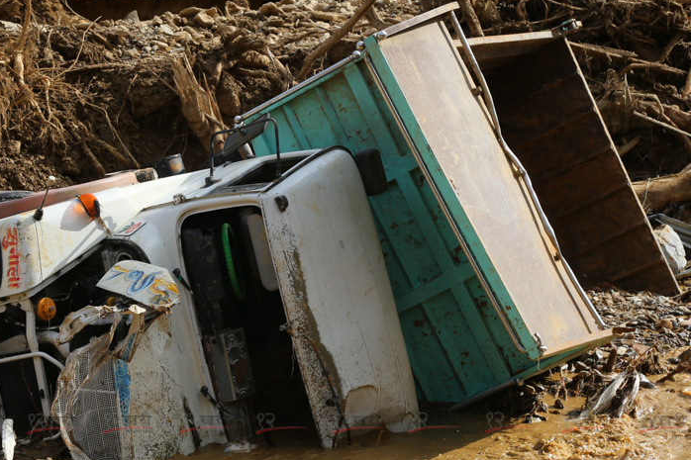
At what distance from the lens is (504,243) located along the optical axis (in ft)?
18.2

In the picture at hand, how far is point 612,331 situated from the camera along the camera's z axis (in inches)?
236

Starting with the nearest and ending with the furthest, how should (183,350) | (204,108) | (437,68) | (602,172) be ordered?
1. (183,350)
2. (437,68)
3. (602,172)
4. (204,108)

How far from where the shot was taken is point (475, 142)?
5.92 meters

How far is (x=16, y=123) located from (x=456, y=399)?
5.95 metres

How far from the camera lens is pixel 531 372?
5492mm

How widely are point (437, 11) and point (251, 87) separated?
4669 millimetres

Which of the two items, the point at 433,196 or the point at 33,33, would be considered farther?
the point at 33,33

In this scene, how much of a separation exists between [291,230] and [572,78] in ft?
13.0

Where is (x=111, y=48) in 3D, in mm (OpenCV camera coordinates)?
(-2529, -1960, 11036)

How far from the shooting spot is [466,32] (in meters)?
10.5

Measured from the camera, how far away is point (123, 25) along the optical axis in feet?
37.5

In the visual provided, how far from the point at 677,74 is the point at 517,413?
6439mm

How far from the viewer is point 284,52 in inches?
431

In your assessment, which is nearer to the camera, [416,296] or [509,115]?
[416,296]

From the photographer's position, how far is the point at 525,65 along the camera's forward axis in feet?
27.3

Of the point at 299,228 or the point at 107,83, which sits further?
the point at 107,83

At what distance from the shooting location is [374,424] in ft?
17.4

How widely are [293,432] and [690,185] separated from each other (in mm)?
5464

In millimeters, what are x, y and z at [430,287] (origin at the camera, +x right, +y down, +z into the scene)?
(474, 320, 5665)

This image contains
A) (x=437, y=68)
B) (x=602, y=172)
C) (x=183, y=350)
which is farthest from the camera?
(x=602, y=172)

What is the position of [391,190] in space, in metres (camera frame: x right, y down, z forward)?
(0.26, -0.23, 5.80)

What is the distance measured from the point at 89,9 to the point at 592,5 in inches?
240
